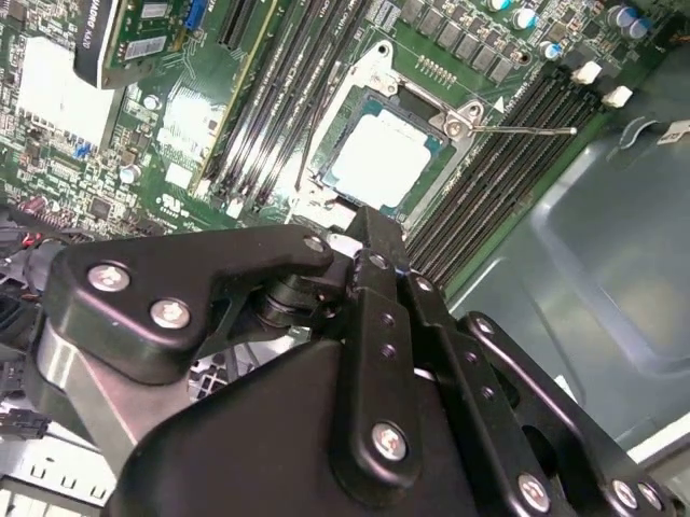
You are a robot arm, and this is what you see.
pixel x=426, y=120 observed depth (centimeters):
22
dist pixel x=506, y=267 to pixel x=639, y=346 (centimeters):
10
pixel x=468, y=439 or pixel x=639, y=346 in front:
pixel x=468, y=439
pixel x=563, y=351 distance to camera (centimeters):
18
